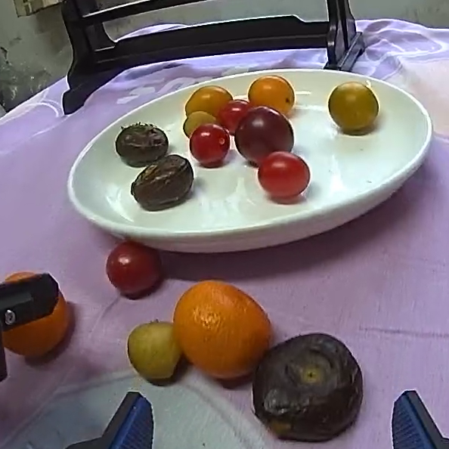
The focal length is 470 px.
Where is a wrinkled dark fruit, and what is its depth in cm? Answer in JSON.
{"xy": [307, 388], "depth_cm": 17.4}
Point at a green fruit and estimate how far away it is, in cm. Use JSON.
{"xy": [156, 354], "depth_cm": 20.0}
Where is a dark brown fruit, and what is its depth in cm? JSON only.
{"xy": [139, 143], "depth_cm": 34.2}
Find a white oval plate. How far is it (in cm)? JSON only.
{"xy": [227, 212], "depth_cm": 29.0}
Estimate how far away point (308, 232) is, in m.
0.237
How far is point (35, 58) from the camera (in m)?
1.311
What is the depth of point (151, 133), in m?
0.350
